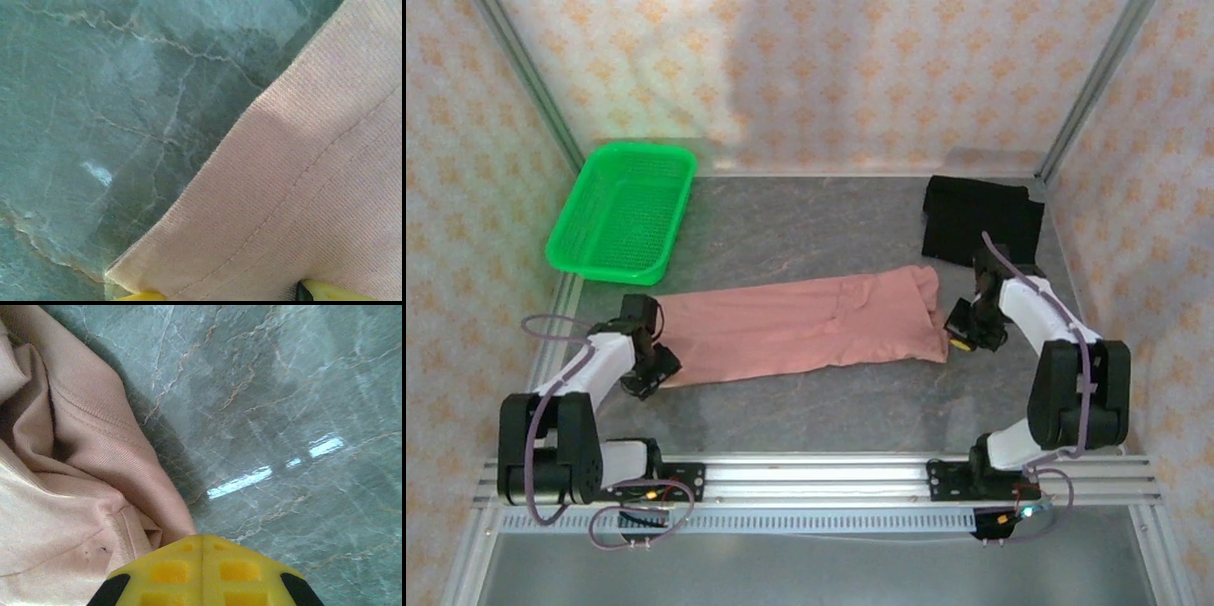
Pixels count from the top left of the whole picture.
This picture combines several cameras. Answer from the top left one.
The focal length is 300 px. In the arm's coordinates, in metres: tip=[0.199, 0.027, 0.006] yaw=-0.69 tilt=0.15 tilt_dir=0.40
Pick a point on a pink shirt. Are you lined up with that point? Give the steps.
Pink shirt: pixel (350, 168)
Where the gripper would land: (227, 295)
Gap right in the image: about 0.033 m
Gap up in the image: about 0.040 m
Image right, in the arm's axes = (cos(yaw), sin(yaw)) = (cos(-0.69), sin(-0.69)) = (0.771, -0.637)
Image up, in the arm's axes = (-sin(yaw), cos(yaw)) = (0.637, 0.771)
Move = gap right * image right + gap up * image up = 0.033 * (0.771, -0.637) + 0.040 * (0.637, 0.771) = (0.051, 0.010) m
Goal = tip + move = (0.199, 0.027) + (0.051, 0.010) = (0.250, 0.037) m
Length of the move = sqrt(0.051^2 + 0.010^2) = 0.052 m
Lined up (within 0.02 m)? 0.052 >= 0.02, so no
